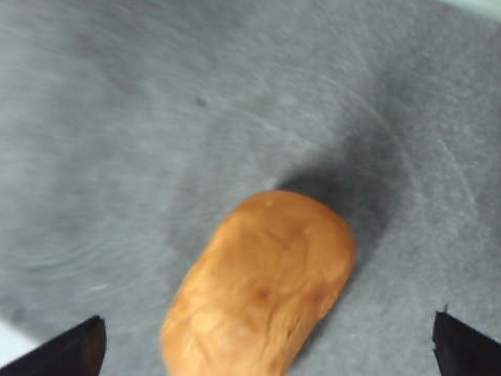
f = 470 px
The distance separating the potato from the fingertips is 2.9 cm.
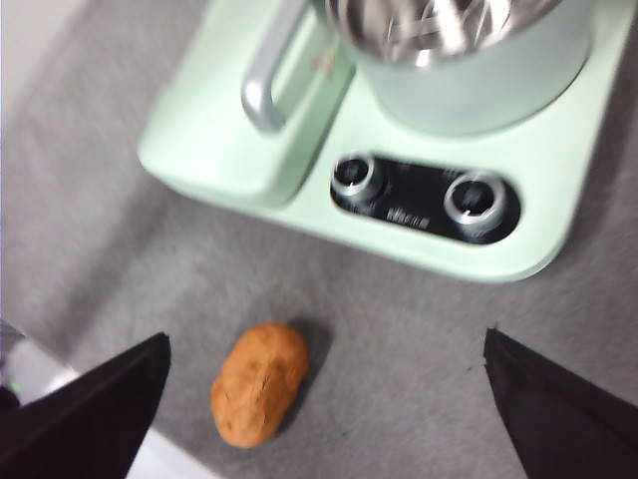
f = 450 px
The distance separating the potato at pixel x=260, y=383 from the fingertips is 21.2 cm.
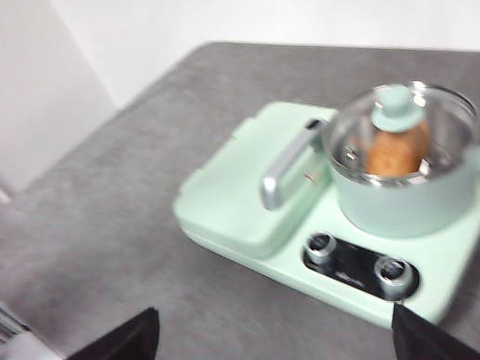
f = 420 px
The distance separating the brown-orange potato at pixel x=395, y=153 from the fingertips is 34.6 cm.
